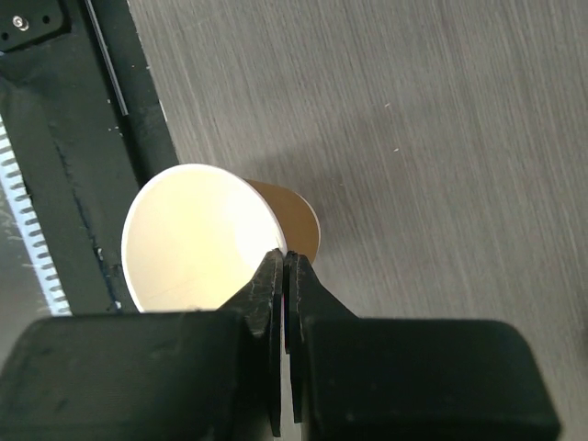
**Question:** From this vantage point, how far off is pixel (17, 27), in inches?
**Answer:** 11.5 in

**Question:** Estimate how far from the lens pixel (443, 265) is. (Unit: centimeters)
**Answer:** 28.6 cm

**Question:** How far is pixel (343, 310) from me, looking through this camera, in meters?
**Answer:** 0.086 m

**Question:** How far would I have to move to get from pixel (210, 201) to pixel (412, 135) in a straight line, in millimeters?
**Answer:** 169 mm

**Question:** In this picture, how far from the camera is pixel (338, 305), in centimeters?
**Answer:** 9.1 cm

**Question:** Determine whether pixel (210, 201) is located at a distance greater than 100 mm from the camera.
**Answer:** yes

